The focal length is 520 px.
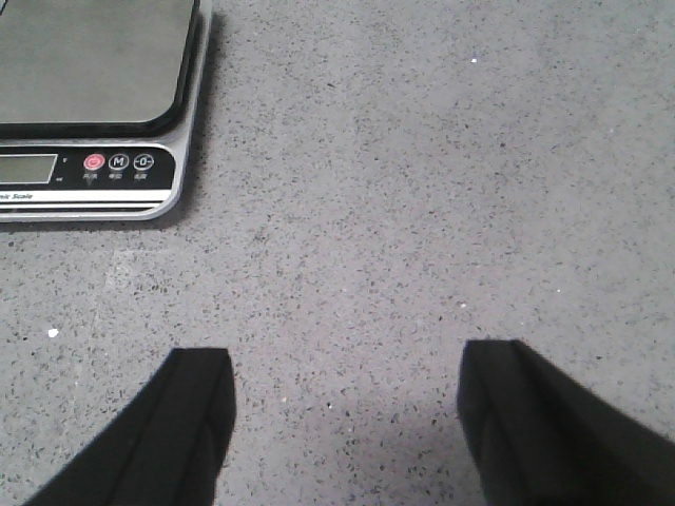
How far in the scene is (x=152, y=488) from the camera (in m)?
0.07

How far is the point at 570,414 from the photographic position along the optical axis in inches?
3.17

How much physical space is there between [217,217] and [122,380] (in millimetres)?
105

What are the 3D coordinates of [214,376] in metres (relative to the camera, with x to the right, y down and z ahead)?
(-0.022, 0.025, 0.096)

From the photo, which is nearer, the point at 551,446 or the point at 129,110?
the point at 551,446

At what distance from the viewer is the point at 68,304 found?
11.35 inches

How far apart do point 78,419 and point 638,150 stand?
0.36 m

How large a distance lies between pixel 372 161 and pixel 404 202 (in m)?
0.04

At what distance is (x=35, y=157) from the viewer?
314 millimetres

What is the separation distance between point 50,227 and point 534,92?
1.085 feet

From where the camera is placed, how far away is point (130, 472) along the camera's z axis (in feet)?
0.24

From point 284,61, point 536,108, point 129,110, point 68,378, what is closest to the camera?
point 68,378

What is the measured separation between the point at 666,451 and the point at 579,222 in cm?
26.3

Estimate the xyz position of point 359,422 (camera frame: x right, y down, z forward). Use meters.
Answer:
(0.012, 0.088, 0.254)

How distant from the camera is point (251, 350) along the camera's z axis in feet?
0.90

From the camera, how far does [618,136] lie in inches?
13.61

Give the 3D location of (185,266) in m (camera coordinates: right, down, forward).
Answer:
(-0.086, 0.015, 0.299)

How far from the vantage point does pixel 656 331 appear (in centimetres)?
27.6

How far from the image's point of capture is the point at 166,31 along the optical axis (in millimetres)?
351

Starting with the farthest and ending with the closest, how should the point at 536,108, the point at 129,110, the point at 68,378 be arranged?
the point at 536,108 → the point at 129,110 → the point at 68,378

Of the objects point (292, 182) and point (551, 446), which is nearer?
point (551, 446)

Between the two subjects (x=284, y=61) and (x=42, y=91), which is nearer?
(x=42, y=91)

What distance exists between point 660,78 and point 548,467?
38.9 centimetres
